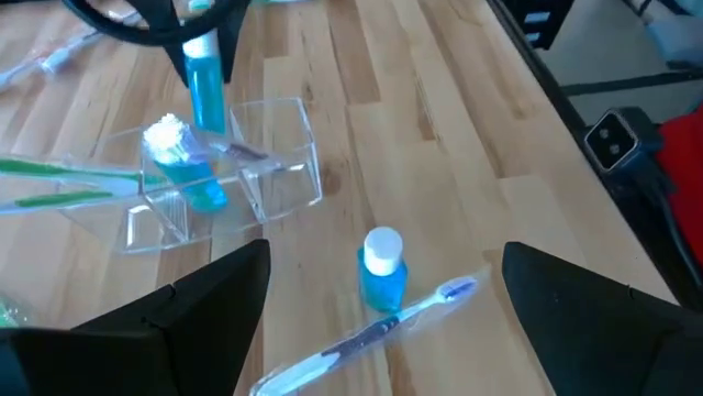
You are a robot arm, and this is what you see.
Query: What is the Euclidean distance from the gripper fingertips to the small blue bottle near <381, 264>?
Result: ~101 millimeters.
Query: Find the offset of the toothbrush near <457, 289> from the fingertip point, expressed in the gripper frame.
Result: Right: 71 millimeters, down: 106 millimeters, forward: 143 millimeters.
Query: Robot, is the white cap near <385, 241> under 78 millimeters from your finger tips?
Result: No.
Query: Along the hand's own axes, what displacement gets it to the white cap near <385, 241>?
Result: Right: 8 millimeters, down: 39 millimeters, forward: 93 millimeters.
